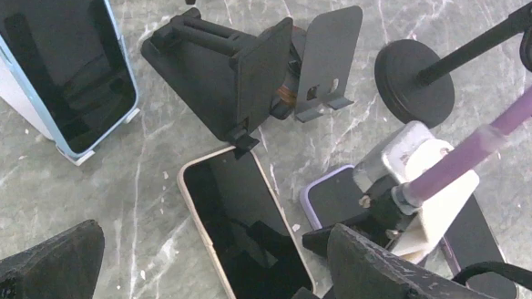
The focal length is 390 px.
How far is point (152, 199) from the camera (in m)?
0.321
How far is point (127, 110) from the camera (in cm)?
31.1
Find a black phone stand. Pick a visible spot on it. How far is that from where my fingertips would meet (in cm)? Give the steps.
Where the fingertips would meet: at (214, 226), depth ≈ 14.9 cm
Black phone stand: at (246, 73), depth ≈ 29.1 cm
Forward = object depth - fingertip depth = 29.1 - 14.9 = 14.2 cm
Right of the fingertips ≈ 1.8 cm
Down from the fingertips ≈ -9.6 cm
Distance = √(forward² + right² + down²) = √(14.2² + 1.8² + (-9.6)²) = 17.2 cm
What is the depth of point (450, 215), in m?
0.174
